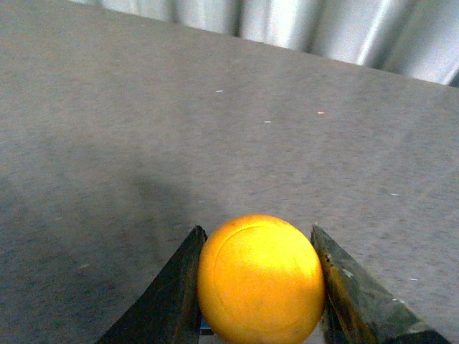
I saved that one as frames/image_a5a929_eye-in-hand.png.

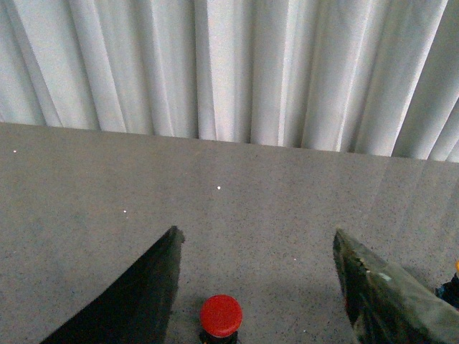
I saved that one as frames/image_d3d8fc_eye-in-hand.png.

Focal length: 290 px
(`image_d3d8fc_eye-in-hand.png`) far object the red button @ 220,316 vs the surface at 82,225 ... The surface at 82,225
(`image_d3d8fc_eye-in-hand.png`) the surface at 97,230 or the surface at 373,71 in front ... The surface at 97,230
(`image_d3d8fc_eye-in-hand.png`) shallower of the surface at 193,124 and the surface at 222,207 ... The surface at 222,207
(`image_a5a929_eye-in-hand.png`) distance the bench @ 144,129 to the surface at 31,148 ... 12.1 cm
